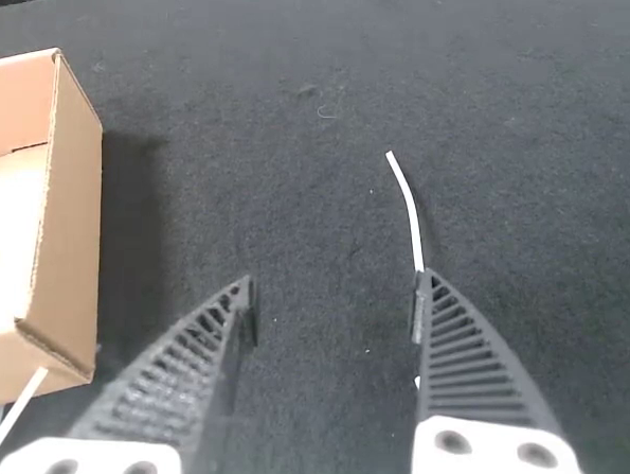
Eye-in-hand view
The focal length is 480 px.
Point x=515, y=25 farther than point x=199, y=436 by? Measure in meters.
0.216

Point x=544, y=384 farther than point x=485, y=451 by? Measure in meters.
0.099

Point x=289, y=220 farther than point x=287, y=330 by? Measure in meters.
0.031

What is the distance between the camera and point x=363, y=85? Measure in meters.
0.280

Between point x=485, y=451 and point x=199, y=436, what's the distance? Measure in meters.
0.048

